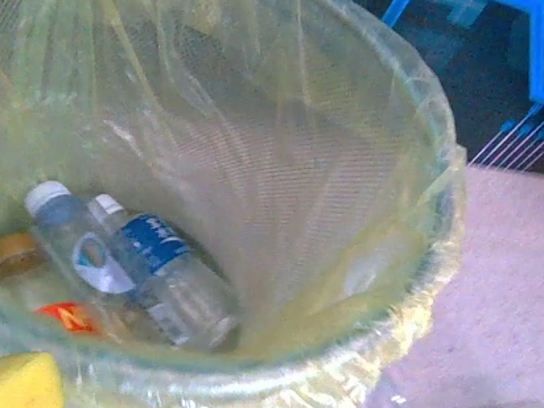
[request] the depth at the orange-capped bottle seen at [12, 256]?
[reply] about 39.5 centimeters
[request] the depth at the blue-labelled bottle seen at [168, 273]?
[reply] about 40.6 centimeters
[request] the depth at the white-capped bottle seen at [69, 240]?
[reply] about 40.9 centimeters
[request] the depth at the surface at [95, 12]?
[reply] about 31.2 centimeters
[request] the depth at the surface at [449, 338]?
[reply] about 55.5 centimeters
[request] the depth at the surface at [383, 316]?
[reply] about 18.4 centimeters
